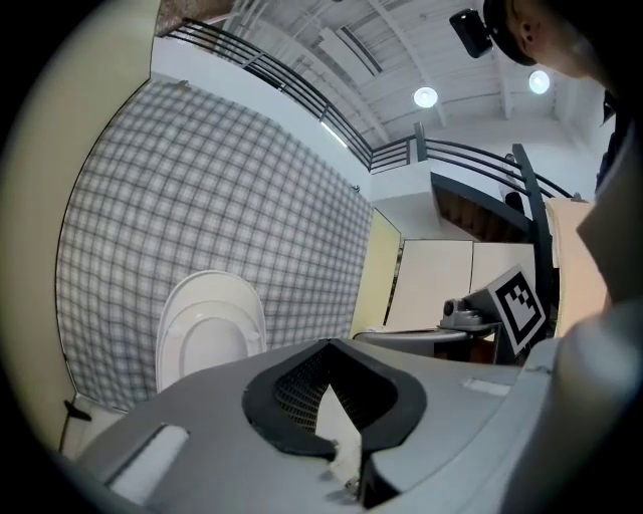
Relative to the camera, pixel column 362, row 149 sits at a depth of 1824 millimeters.
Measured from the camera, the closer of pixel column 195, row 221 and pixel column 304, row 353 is pixel column 304, row 353.
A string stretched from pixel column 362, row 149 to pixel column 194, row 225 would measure 2255 millimeters.
